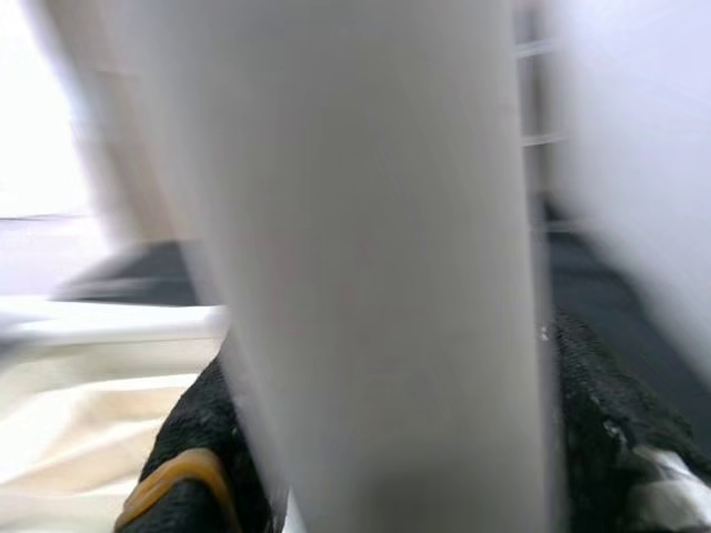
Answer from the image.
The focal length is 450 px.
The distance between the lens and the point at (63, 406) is 15.8 inches.
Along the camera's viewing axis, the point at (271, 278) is 2.4 inches out.
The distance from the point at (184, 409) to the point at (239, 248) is 1.1 inches.
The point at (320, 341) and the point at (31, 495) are 15.3 inches apart.
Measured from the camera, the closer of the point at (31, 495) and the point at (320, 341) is the point at (320, 341).
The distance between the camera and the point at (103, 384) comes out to 15.7 inches.
